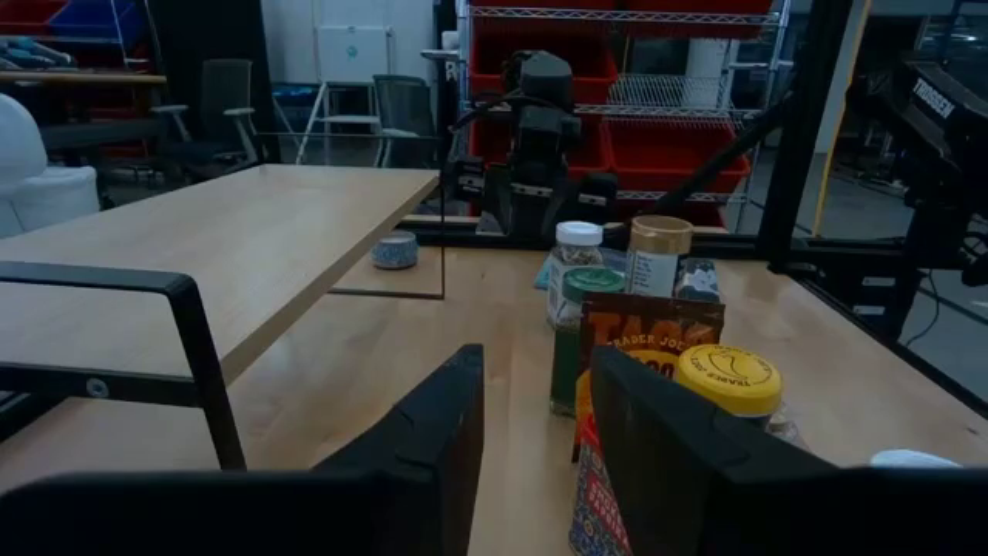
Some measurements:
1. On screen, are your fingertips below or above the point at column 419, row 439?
The fingertips appear above the point at column 419, row 439 in the picture.
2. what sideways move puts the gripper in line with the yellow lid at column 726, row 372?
Seen from the wrist camera, the yellow lid at column 726, row 372 is offset from the fingertips by 9.9 cm to the right.
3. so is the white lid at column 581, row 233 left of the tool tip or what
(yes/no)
No
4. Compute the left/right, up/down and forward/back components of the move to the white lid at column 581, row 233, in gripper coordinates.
Measured from the fingertips in gripper coordinates, the white lid at column 581, row 233 lies 6.6 cm to the right, 6.2 cm down and 36.0 cm forward.
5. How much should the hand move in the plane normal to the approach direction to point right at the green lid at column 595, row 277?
In the tool frame, pointing the fingers straight at the green lid at column 595, row 277 calls for a shift of 5.9 cm to the right and 6.4 cm down.
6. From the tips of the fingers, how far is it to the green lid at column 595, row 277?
Measured from the fingertips, the green lid at column 595, row 277 is 26.0 cm away.
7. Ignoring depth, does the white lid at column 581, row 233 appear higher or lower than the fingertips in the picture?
The white lid at column 581, row 233 is higher in the picture.
